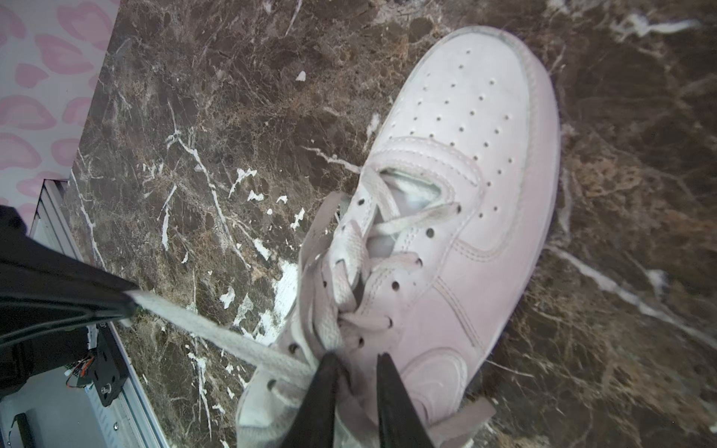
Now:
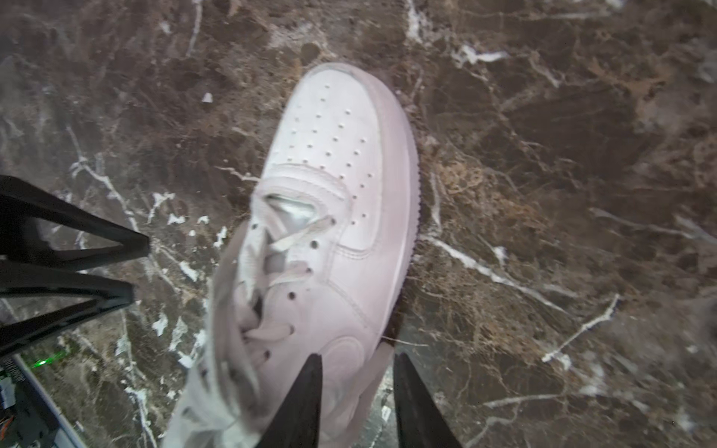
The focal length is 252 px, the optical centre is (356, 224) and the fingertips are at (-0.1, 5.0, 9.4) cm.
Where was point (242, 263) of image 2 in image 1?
[344, 240]
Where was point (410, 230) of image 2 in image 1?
[543, 237]
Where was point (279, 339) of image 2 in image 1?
[376, 330]
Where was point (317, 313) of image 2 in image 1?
[420, 313]
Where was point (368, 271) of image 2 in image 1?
[487, 279]
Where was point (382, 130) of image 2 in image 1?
[533, 106]
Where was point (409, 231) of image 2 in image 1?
[543, 237]
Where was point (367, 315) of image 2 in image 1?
[477, 332]
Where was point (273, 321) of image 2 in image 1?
[372, 308]
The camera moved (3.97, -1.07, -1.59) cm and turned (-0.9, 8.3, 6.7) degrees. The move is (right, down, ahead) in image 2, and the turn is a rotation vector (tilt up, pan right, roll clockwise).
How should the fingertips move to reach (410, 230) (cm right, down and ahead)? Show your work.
Same point in image 1: (543, 237)
Lens distortion: small
With the camera's turn undone = (543, 237) rotated by (0.9, -8.3, -6.7) degrees = (492, 214)
Disparity in x = 492 - 410 = 82 px
Pixels from centre = 492 - 356 = 136 px
Depth = (focal length × move right - pixels from centre × move ahead) / disparity = (252 × 3.97 - 136 × (-1.59)) / 82 = (1000.44 - (-216.24)) / 82 = 1216.68 / 82 = 14.8 cm
Right of the camera = (x - centre x) × depth / focal length = (410 - 356) × 14.8 / 252 = 3.2 cm
Down from the camera = (y - centre y) × depth / focal length = (230 - 224) × 14.8 / 252 = 0.4 cm
Offset = (right, down, depth) - fingertips = (3.2, 0.4, 14.8) - (-0.1, 5.0, 9.4) = (3.3, -4.6, 5.4) cm
Is that point where the fingertips would close? no
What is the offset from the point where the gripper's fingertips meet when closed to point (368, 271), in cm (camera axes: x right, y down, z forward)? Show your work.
Same point in image 1: (487, 279)
Lens distortion: small
With the camera's turn undone = (487, 279) rotated by (0.9, -8.3, -6.7) degrees = (448, 259)
Disparity in x = 448 - 368 = 80 px
Pixels from centre = 448 - 356 = 92 px
Depth = (focal length × move right - pixels from centre × move ahead) / disparity = (252 × 3.97 - 92 × (-1.59)) / 80 = (1000.44 - (-146.28)) / 80 = 1146.72 / 80 = 14.3 cm
Right of the camera ≈ 0.7 cm
Down from the camera ≈ 2.5 cm
Offset = (right, down, depth) - fingertips = (0.7, 2.5, 14.3) - (-0.1, 5.0, 9.4) = (0.8, -2.5, 4.9) cm
Is that point where the fingertips would close? no
